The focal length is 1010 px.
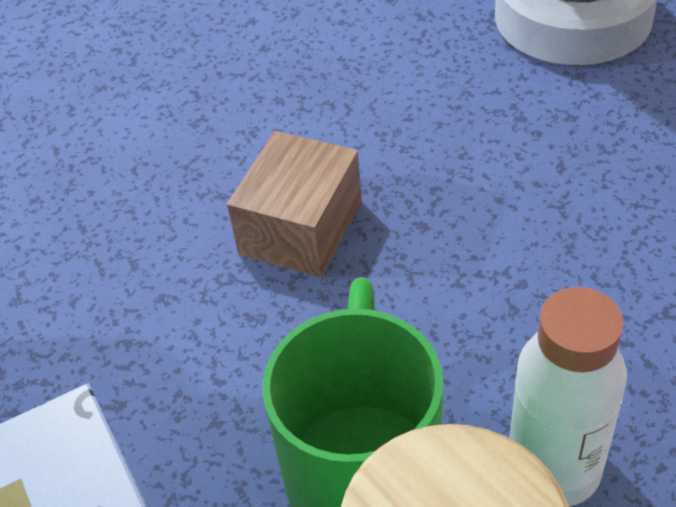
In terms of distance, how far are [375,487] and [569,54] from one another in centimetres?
40.4

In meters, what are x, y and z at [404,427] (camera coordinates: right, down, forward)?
(0.031, 0.081, 0.468)

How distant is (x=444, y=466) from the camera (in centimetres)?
29.3

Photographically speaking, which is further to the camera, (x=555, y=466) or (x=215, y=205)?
(x=215, y=205)

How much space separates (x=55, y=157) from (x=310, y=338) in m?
0.263

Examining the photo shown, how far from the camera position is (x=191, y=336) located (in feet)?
1.695

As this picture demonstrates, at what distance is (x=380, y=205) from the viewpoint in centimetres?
56.7

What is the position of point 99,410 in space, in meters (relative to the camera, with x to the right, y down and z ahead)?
(-0.061, 0.040, 0.257)

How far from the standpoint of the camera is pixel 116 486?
24.2 cm

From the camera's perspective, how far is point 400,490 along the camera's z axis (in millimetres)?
289

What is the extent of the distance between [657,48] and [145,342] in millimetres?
369

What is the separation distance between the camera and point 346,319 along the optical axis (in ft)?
1.394

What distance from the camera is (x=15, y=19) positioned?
708 mm

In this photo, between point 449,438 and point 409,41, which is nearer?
point 449,438

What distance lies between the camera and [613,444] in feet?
1.507

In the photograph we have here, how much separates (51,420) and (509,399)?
273 millimetres

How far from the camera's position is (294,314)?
20.51 inches

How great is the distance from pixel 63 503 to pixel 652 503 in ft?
0.948

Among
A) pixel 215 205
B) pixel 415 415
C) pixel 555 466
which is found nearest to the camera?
pixel 555 466

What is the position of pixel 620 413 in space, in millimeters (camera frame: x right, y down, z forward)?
(132, 75, 470)

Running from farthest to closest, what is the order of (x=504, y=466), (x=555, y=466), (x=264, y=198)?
(x=264, y=198) > (x=555, y=466) > (x=504, y=466)

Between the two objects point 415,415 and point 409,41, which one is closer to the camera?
point 415,415
